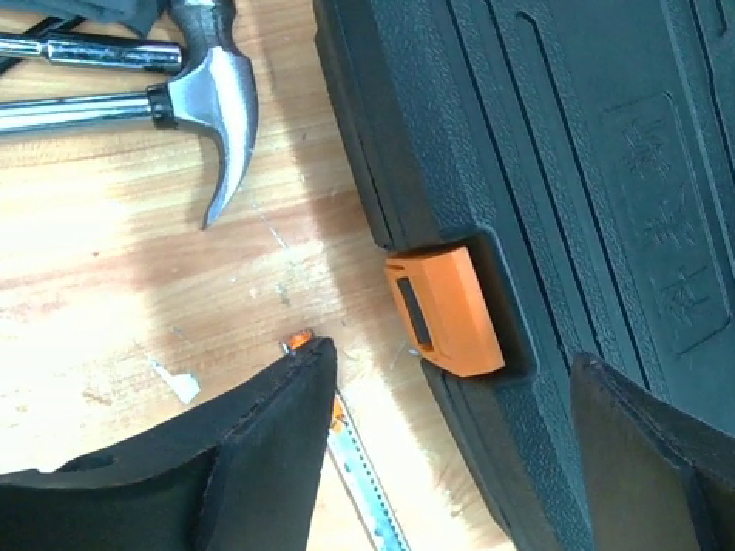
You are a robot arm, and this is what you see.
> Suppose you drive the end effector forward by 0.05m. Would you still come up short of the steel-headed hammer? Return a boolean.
True
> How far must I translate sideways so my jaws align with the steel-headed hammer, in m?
0.073m to the left.
